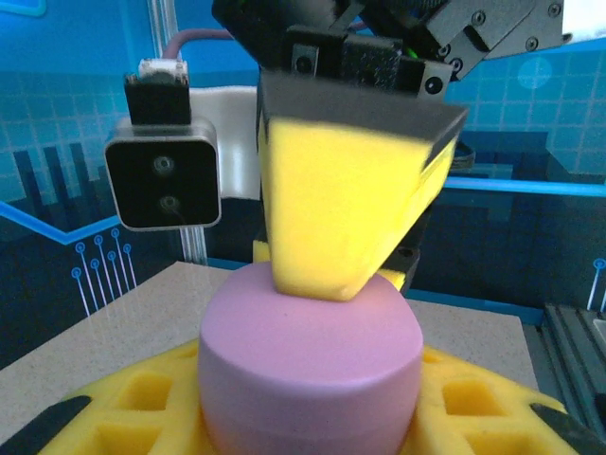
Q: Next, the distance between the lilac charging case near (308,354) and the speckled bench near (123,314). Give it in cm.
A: 69.1
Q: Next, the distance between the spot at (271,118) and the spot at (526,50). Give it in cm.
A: 17.2
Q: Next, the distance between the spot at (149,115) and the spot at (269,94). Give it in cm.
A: 7.4
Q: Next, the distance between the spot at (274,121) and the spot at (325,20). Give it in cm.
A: 13.6
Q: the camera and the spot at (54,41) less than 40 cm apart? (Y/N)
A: N
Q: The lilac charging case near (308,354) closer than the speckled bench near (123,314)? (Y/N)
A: Y
